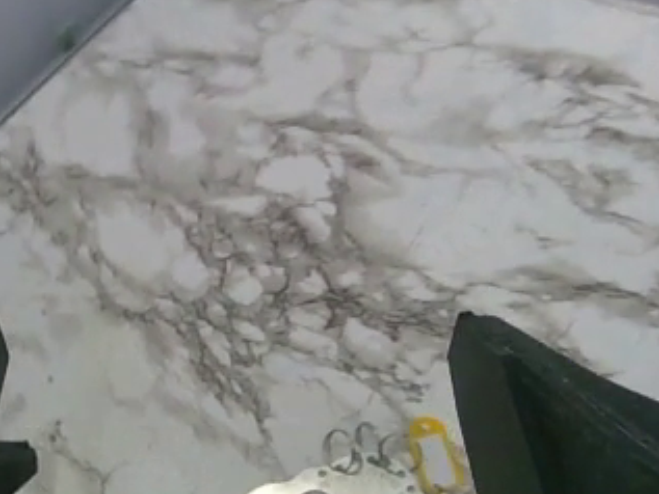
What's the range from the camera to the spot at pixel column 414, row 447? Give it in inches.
18.0 inches.
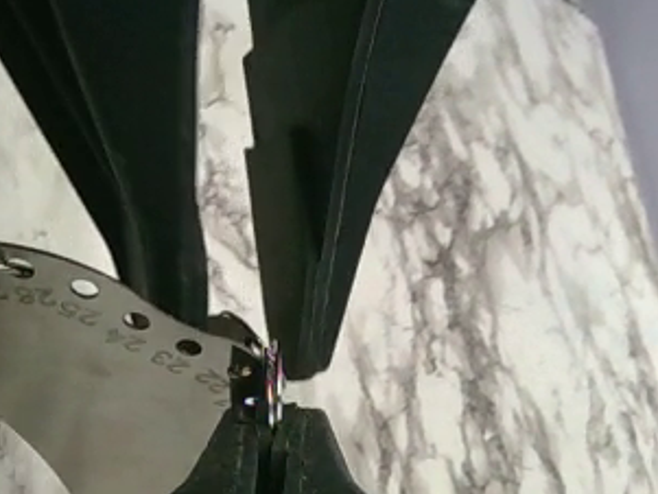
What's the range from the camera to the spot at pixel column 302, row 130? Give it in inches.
5.6 inches.
